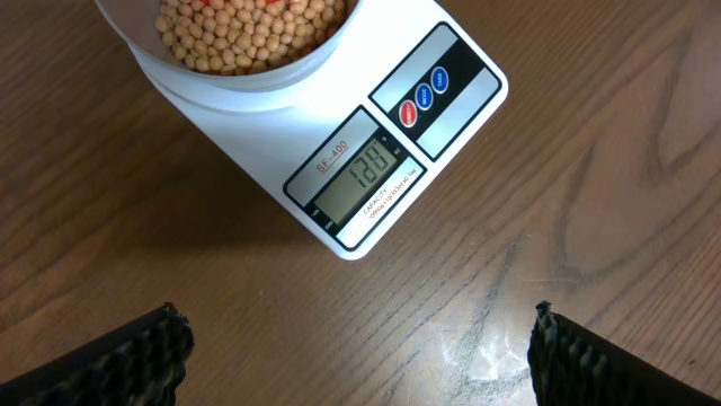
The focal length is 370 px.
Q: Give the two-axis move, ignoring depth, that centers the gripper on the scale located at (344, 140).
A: 11 millimeters to the left; 12 millimeters up
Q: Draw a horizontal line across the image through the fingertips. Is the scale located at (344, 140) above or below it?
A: above
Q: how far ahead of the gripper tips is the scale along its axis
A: ~135 millimeters
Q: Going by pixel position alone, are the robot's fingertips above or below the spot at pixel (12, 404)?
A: above
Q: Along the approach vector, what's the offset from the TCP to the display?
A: ~132 millimeters
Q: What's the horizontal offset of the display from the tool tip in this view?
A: 6 millimeters to the right
